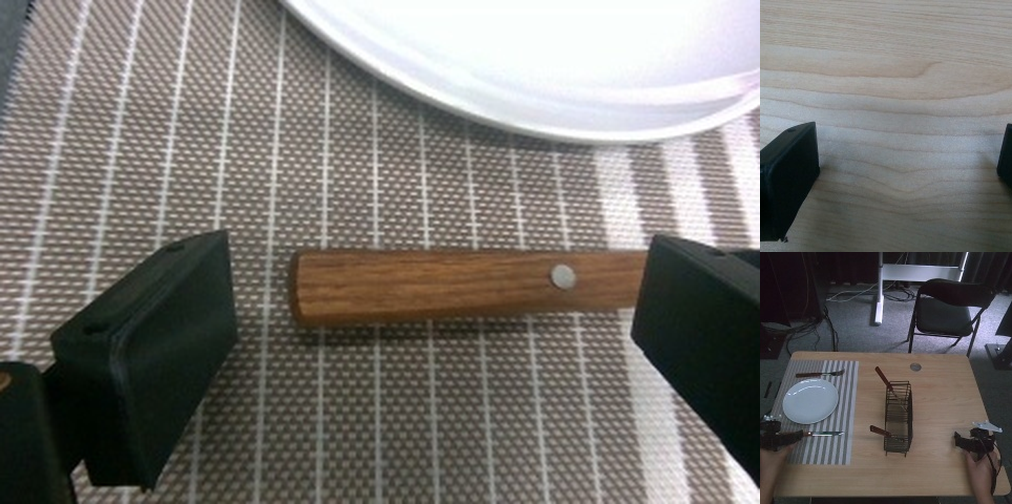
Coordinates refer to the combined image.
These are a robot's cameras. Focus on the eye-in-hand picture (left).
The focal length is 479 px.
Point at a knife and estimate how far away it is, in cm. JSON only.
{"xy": [464, 283], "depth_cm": 10.5}
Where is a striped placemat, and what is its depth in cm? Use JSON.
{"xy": [365, 143], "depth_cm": 12.6}
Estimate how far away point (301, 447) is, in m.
0.101
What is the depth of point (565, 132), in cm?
11.5
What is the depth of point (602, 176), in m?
0.135
